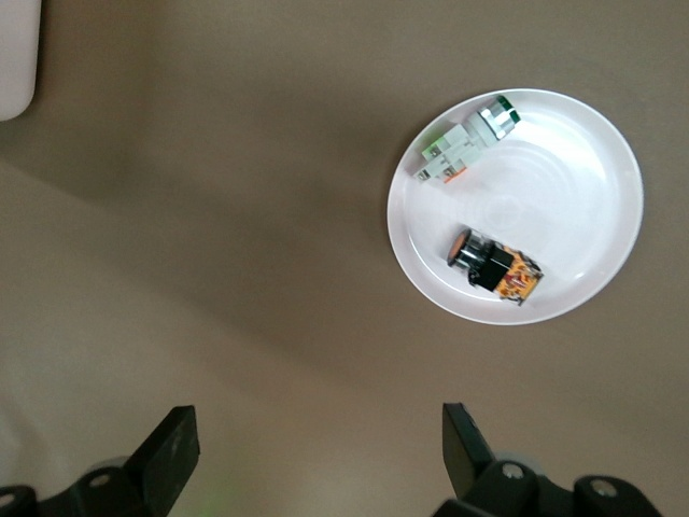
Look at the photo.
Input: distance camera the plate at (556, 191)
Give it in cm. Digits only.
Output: 32.1
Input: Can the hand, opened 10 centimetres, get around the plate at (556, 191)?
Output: No.
